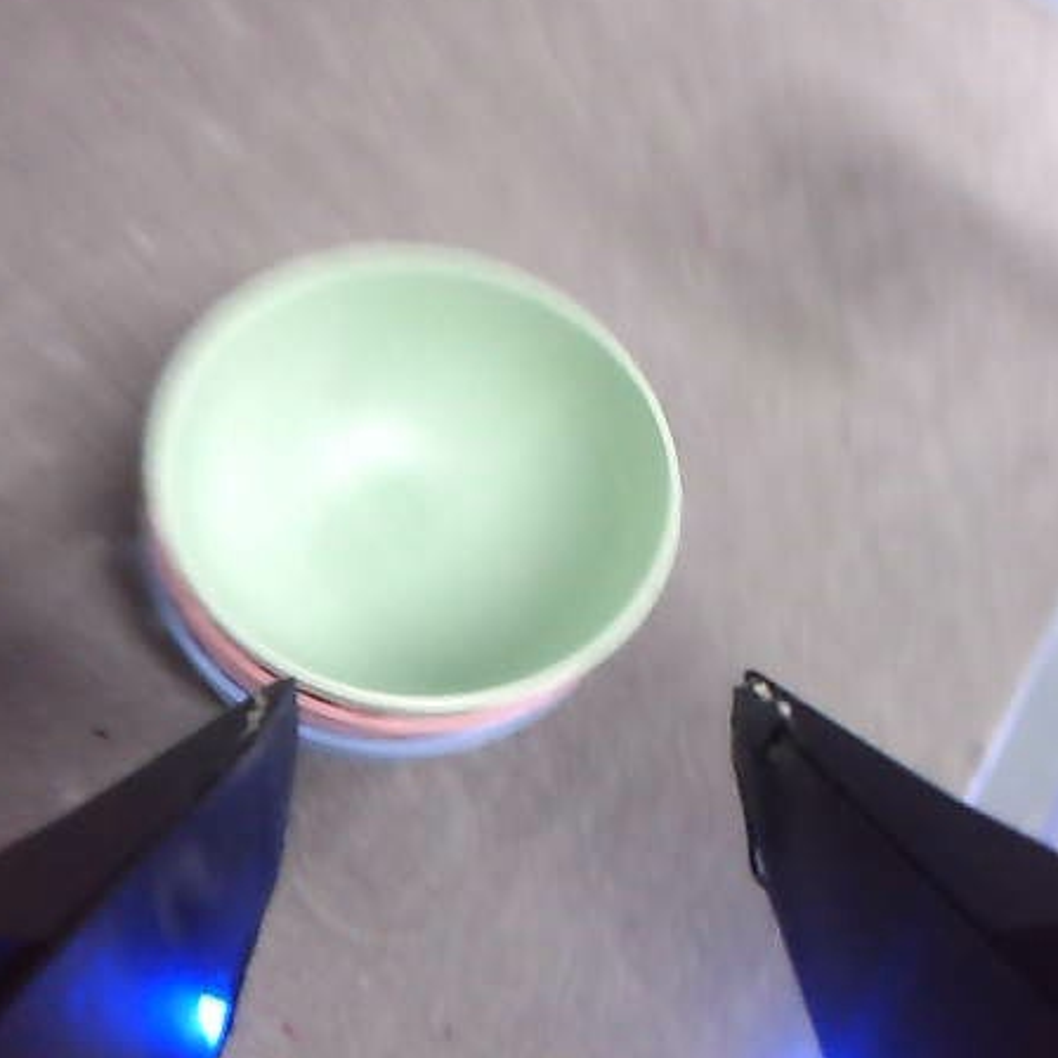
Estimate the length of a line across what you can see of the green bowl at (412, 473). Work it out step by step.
True size ≈ 14.9 cm
Edge pixels: (145, 500), (681, 500)
Size in pixels = 681 - 145 = 536 px
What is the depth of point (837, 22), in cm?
69.3
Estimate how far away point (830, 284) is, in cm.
56.2
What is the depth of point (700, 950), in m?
0.09
